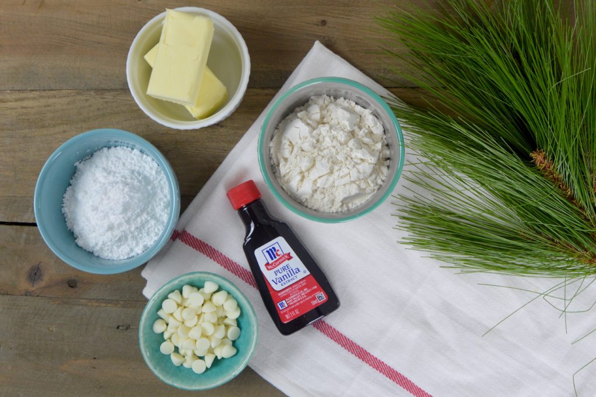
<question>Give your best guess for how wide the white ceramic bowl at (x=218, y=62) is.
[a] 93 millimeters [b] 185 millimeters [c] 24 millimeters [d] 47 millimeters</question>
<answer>a</answer>
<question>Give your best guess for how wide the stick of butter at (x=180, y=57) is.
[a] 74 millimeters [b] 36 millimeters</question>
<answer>b</answer>
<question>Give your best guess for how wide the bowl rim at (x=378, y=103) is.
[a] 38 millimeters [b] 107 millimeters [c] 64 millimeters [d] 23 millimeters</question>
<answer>b</answer>
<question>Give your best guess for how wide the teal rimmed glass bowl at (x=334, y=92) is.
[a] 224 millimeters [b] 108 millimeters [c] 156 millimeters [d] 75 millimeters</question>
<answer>b</answer>
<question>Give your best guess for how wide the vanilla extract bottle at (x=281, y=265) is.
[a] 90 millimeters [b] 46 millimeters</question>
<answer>b</answer>
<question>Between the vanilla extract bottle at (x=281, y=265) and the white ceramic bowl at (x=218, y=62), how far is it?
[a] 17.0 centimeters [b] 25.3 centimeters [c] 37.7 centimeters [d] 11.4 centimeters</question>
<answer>a</answer>
